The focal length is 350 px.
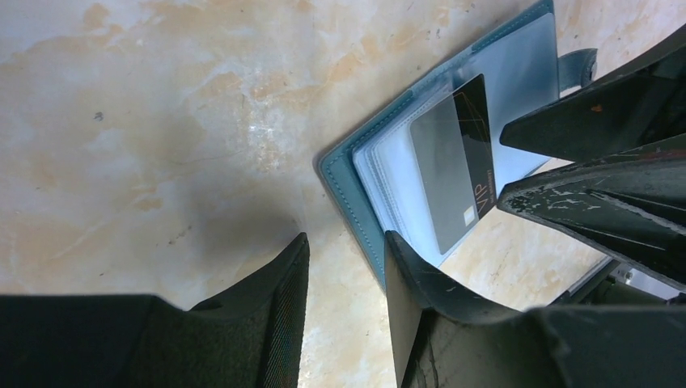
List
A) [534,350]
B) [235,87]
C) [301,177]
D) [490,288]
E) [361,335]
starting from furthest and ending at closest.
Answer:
1. [490,288]
2. [361,335]
3. [301,177]
4. [235,87]
5. [534,350]

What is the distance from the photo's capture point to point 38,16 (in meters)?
0.086

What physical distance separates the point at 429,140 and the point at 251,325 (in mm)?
127

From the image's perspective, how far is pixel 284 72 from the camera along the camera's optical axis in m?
0.127

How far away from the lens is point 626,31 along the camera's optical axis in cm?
29.2

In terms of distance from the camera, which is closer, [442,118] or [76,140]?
[76,140]

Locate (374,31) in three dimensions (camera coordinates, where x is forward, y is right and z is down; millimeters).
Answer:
(145, 11, -68)

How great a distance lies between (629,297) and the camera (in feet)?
1.355

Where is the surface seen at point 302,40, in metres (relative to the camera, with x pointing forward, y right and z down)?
(0.127, -0.017, -0.056)

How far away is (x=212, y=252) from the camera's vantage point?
130mm

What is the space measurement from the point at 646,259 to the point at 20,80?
218 millimetres

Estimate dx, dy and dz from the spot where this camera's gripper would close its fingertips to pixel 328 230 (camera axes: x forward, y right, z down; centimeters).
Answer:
(1.2, -0.9, -0.2)

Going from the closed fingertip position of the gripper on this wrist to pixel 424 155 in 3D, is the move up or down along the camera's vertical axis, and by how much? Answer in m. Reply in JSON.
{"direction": "up", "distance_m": 0.037}

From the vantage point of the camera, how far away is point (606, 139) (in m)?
0.177

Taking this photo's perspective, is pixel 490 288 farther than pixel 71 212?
Yes

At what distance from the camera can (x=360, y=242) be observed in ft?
0.552

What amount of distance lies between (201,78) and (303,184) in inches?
2.19

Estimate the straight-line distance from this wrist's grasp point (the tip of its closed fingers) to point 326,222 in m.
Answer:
0.015

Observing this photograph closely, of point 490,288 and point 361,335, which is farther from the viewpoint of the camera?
point 490,288

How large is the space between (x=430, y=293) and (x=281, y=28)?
0.328ft

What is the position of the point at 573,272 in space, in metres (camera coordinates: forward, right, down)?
(0.392, 0.254, 0.089)

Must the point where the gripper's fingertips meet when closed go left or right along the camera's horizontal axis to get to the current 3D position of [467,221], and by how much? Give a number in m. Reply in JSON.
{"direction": "right", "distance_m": 0.070}

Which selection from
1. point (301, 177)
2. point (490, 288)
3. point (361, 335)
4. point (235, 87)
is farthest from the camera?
point (490, 288)

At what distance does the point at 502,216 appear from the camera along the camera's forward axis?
0.255 meters

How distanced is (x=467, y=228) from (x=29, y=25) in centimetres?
20.1

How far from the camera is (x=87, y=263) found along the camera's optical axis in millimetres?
107
